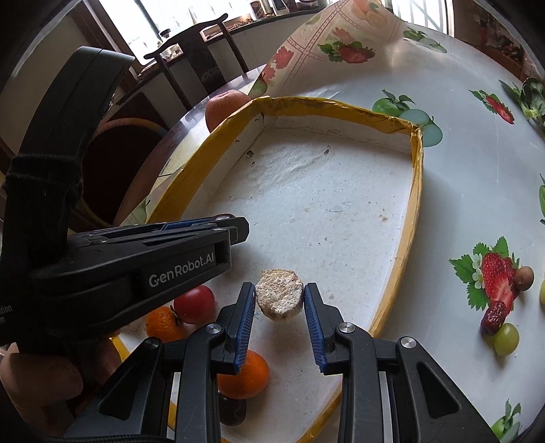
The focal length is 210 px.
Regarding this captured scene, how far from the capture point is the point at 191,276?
7.2 centimetres

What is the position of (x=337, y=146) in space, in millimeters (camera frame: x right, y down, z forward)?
(60, -90, 195)

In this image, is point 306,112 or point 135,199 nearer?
point 306,112

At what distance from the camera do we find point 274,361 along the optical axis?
126mm

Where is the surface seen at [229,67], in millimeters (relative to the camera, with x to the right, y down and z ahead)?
(-260, -888, 832)

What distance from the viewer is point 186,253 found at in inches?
2.78

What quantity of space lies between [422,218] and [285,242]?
0.385 feet

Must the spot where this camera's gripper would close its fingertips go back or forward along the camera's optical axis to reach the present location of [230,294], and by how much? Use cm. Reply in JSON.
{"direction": "forward", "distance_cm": 3.0}

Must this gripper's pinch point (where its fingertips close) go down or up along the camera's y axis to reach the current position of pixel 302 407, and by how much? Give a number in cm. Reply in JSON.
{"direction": "down", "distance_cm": 7.9}

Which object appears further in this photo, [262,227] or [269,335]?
[262,227]

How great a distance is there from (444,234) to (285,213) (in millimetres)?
139

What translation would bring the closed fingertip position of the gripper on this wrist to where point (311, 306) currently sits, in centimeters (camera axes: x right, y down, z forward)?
(1.5, -0.2, -3.2)

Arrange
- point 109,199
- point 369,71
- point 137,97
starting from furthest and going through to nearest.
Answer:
point 109,199 → point 137,97 → point 369,71

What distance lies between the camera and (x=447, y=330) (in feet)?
0.33

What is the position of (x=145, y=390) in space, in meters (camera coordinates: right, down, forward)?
(-0.041, 0.049, 0.042)

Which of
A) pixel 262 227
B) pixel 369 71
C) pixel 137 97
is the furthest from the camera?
pixel 137 97

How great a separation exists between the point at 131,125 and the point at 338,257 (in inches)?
49.21

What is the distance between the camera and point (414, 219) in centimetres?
10.5

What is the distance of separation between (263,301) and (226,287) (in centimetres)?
5.4

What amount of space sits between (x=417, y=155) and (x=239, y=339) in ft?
0.55

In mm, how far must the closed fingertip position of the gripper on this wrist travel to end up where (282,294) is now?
11

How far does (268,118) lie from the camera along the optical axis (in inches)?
8.64

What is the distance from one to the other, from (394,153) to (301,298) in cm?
16.4

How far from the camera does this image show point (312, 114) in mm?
195

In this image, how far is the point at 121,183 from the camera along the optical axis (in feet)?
3.40

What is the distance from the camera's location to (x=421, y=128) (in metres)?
0.17
